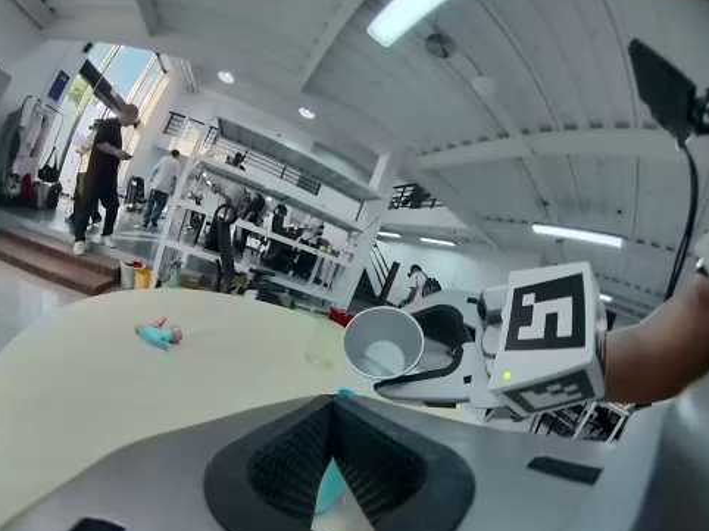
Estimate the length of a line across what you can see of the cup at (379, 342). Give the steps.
Physical size ≈ 7.9 cm
Edges: (344, 352), (423, 332)
Size in the image = sqrt((423 - 344)^2 + (352 - 332)^2) = 81 px
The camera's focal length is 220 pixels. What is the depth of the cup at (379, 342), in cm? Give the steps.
Distance = focal length * physical size / size in the image = 220 * 7.9 / 81 = 21.5 cm
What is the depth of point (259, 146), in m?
2.022
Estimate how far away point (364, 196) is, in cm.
247.9
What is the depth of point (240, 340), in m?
0.491
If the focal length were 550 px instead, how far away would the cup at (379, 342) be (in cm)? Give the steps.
Distance = focal length * physical size / size in the image = 550 * 7.9 / 81 = 53.6 cm
